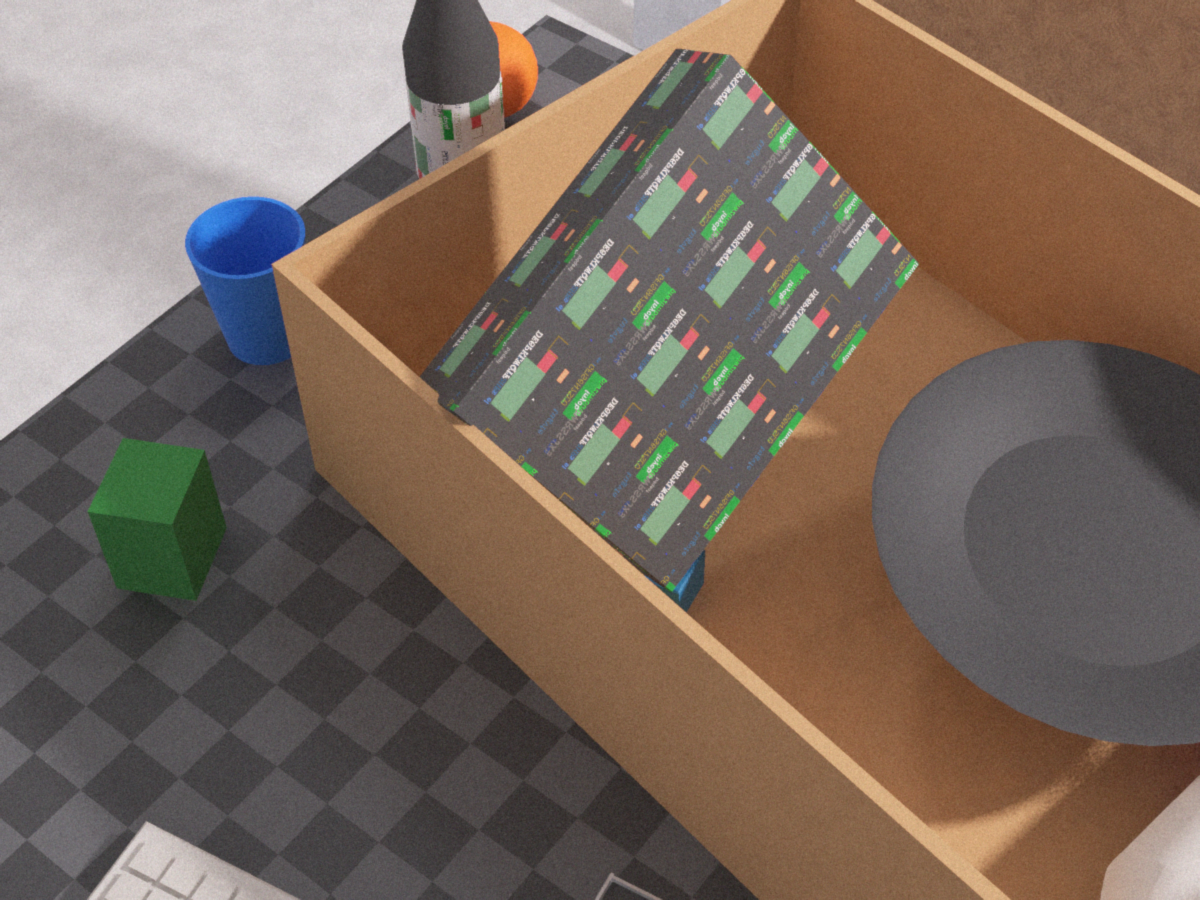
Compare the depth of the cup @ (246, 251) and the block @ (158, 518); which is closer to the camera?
block
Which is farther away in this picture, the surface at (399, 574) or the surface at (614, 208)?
surface at (399, 574)
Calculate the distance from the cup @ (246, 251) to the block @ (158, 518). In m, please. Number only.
0.23
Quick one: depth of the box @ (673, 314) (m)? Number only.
0.89
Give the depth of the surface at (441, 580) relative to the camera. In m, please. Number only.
0.99
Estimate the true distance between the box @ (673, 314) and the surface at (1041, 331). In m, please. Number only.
0.32
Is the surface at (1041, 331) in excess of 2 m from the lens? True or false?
false
